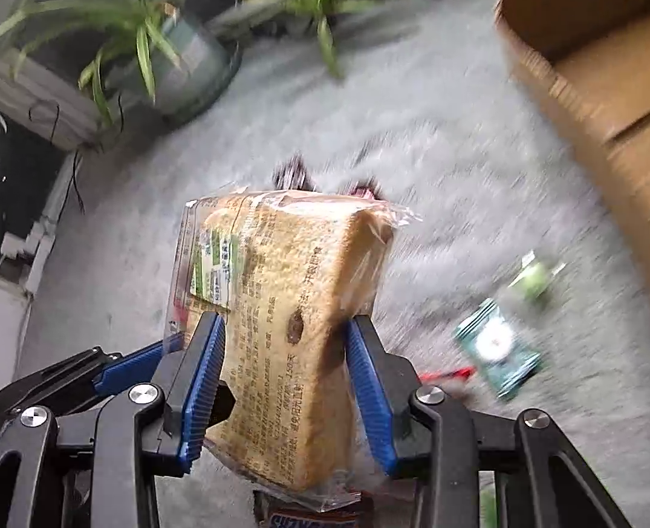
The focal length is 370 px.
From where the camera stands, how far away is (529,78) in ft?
0.538

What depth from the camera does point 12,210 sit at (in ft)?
1.961

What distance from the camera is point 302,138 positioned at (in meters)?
0.302

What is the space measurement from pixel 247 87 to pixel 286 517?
1.351 ft

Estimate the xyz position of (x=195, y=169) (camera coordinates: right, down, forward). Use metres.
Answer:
(-0.141, -0.104, 0.384)

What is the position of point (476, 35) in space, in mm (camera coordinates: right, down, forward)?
(126, -173, 236)

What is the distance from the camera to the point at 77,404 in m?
0.149

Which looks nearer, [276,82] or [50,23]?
[276,82]

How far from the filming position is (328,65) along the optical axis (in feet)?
0.963

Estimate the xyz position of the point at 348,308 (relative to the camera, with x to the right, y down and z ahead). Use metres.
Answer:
(0.008, 0.015, 0.124)

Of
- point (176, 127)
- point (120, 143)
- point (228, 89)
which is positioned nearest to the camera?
point (228, 89)

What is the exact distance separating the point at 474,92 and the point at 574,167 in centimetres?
9.0

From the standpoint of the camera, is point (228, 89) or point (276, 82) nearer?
point (276, 82)

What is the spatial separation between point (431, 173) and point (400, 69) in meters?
0.108

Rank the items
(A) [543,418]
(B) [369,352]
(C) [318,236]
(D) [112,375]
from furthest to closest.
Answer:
(D) [112,375], (C) [318,236], (B) [369,352], (A) [543,418]

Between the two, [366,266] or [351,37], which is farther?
[351,37]

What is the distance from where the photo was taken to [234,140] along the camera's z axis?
1.182ft

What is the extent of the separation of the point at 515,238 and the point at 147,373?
199 millimetres

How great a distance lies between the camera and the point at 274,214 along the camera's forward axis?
0.135m

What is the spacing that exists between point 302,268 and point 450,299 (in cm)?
10.3

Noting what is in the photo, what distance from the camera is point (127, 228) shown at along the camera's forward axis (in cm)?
43.2

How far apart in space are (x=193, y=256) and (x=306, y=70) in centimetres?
26.2

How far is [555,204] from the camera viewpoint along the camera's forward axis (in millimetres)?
174
